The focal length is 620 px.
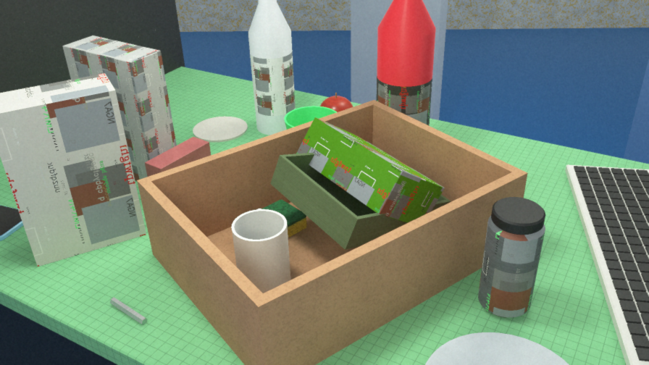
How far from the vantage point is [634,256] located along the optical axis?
0.804 m

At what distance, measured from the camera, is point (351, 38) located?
249.8 cm

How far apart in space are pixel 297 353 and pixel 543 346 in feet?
0.875

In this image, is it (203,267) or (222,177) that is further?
(222,177)

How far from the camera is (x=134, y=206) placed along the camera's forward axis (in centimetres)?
86.9

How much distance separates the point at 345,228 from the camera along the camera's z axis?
2.457 feet

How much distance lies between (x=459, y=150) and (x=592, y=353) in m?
0.310

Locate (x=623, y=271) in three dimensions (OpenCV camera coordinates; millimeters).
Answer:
(377, 112, 781)

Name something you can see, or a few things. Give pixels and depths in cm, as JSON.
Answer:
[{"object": "box", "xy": [69, 167], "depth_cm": 80.0}, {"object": "coaster", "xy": [220, 129], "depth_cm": 118.2}]

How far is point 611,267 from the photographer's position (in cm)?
78.3

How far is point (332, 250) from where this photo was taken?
2.790 feet

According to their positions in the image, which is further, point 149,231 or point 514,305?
point 149,231

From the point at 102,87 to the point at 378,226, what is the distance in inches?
15.41

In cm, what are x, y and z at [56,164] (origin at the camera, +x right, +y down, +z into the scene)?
(-34.1, -2.4, 79.0)

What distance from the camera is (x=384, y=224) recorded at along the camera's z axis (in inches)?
30.78

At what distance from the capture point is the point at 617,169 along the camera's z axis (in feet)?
3.245

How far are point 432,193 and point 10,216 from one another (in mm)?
630

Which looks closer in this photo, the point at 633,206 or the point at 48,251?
the point at 48,251
